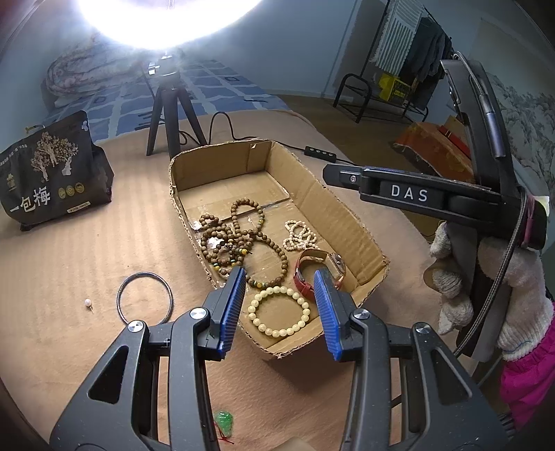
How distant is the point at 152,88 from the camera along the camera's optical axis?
0.604 metres

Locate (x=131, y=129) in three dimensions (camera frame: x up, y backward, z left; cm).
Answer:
(22.0, -40.3, 36.2)

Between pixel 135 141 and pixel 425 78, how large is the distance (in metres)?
2.496

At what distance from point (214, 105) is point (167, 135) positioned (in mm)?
352

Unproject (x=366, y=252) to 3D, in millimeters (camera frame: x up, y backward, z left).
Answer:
(-40, -237, -105)

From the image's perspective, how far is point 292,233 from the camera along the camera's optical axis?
0.920ft

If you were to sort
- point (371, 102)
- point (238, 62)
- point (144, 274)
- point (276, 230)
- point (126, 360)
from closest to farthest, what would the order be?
point (126, 360), point (144, 274), point (276, 230), point (238, 62), point (371, 102)

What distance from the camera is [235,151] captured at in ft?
0.997

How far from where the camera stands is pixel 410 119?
7.894 ft

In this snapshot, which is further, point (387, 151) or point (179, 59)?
point (387, 151)

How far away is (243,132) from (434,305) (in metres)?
0.503

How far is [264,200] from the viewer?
12.21 inches

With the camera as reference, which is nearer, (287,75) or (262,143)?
(262,143)

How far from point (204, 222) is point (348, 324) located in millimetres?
218

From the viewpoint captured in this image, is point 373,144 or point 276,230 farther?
point 373,144

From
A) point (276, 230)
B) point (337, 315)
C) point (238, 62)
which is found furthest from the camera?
point (238, 62)

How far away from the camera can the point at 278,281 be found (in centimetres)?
22.7

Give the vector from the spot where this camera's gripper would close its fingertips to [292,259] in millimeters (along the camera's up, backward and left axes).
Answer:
(-15, -126, -18)

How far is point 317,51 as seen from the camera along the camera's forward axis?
1.434 metres

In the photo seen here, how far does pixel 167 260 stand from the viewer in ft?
0.736

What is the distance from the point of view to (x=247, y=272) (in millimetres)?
233

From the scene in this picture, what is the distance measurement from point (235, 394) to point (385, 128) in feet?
7.103

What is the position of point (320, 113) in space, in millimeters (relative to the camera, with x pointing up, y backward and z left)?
(834, -1537, -335)

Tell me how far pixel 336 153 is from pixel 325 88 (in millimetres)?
1788

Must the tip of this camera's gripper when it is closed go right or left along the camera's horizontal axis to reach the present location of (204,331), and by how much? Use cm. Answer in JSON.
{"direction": "left", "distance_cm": 2.8}

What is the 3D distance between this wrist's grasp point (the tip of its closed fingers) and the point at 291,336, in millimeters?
102

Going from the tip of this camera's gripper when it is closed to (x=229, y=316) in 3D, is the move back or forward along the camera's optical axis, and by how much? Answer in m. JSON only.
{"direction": "back", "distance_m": 0.053}
